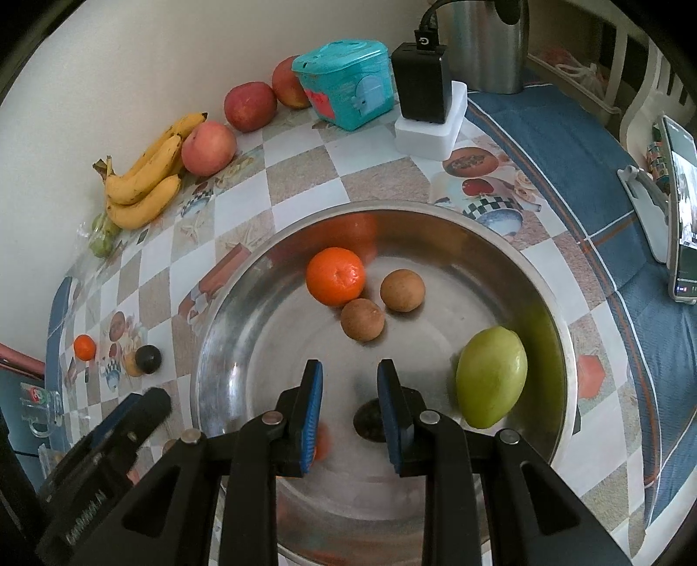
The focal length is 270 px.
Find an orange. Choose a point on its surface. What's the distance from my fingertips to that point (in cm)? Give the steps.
Where the fingertips would meet: at (349, 373), depth: about 12.9 cm
Orange: at (335, 276), depth: about 16.1 cm
Forward = object depth - fingertip depth = 16.1 - 12.9 = 3.2 cm
Right of the fingertips: about -0.8 cm
Down from the fingertips: about -5.1 cm
Distance = sqrt(forward^2 + right^2 + down^2) = sqrt(3.2^2 + (-0.8)^2 + (-5.1)^2) = 6.1 cm
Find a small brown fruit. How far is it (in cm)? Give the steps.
Position in the image: (361, 317)
Edge pixels: (342, 310), (382, 330)
Apparent size = sqrt((382 - 342)^2 + (330 - 310)^2) = 45 px
Real size: about 2.7 cm
Depth = focal length * real size / apparent size = 270 * 2.7 / 45 = 16.2 cm
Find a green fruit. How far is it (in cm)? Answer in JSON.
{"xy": [492, 366], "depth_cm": 11.3}
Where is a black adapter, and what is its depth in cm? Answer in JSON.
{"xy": [417, 87], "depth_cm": 15.0}
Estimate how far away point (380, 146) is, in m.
0.225
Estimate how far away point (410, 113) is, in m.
0.180
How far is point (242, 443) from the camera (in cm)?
6.6
